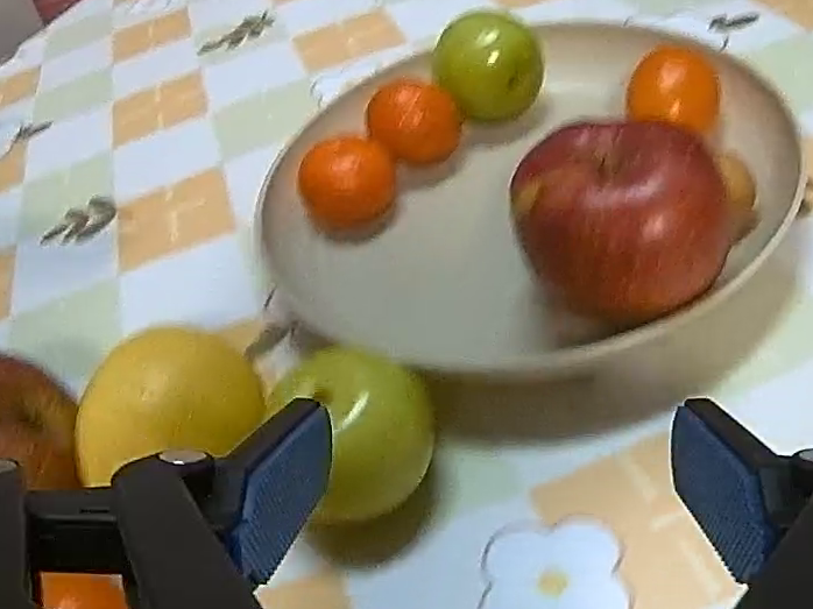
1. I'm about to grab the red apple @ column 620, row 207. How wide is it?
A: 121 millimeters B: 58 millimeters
B
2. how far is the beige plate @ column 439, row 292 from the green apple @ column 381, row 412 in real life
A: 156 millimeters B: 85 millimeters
B
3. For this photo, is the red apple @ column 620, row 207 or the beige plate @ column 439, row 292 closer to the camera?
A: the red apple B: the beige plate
A
